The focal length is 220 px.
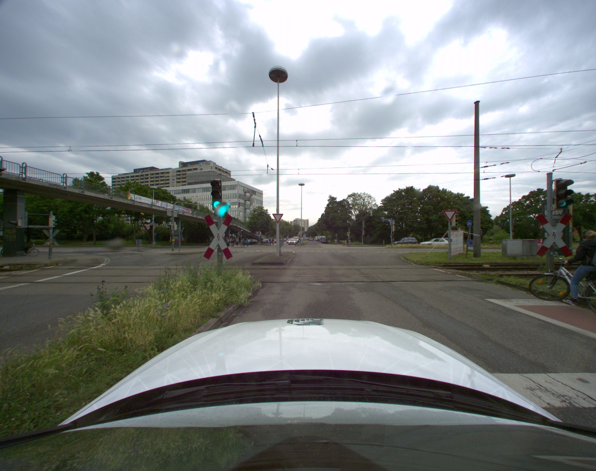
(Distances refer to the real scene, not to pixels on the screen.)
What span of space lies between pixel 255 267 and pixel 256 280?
5.15 m

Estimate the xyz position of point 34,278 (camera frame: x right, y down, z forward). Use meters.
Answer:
(-10.78, 1.76, 8.97)

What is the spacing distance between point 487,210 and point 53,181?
6837 centimetres

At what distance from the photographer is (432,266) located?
12215 millimetres

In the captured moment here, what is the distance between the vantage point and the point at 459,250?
54.5 feet

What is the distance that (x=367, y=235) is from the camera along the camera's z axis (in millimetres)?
61334

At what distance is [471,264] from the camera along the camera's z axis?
13122mm

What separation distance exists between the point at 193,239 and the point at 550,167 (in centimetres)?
6600

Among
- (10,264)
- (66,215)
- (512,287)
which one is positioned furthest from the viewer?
(66,215)

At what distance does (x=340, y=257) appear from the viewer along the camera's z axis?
16.9 m

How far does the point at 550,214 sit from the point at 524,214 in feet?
157

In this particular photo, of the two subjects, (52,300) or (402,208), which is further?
(402,208)

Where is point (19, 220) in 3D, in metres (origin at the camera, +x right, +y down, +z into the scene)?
(-21.95, -1.03, 17.34)

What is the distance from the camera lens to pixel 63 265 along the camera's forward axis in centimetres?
1351

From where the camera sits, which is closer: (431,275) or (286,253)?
(431,275)

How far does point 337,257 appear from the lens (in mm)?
16909

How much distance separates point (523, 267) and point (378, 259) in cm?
738

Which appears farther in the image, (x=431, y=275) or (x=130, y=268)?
(x=130, y=268)

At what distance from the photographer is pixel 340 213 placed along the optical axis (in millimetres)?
65113

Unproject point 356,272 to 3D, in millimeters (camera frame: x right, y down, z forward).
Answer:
(2495, 1712, 10212)

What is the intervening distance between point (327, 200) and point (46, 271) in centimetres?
6258

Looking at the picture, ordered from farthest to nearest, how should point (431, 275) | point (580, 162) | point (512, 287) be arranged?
point (580, 162)
point (431, 275)
point (512, 287)

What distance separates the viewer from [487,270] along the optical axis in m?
11.4
